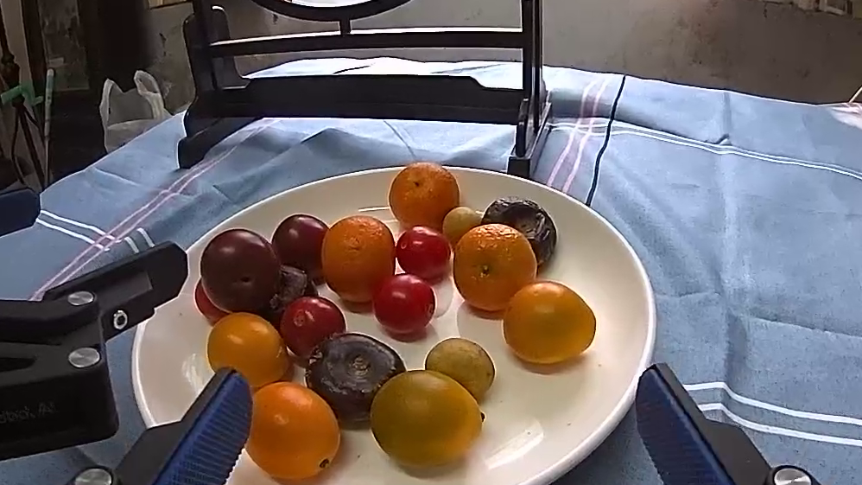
### depth from camera for the black stand at pixel x=228, y=100
Roughly 0.531 meters.

### I need to know which of the orange at pixel x=492, y=260 and the white plate at pixel x=545, y=421 is farther from the camera.
The orange.

### Length of the straight line joining the orange at pixel x=492, y=260 and the red tomato at pixel x=406, y=303?
Roughly 0.047 meters.

### 0.06 meters wide hole, the red tomato at pixel x=406, y=303 pass or not
Write 1 for yes and 0 for no.
1

### Depth reading at the red tomato at pixel x=406, y=303?
Roughly 0.253 meters.

### Quick check: how far is the black stand at pixel x=228, y=100 from the white plate at pixel x=545, y=421?
Roughly 0.477 meters.

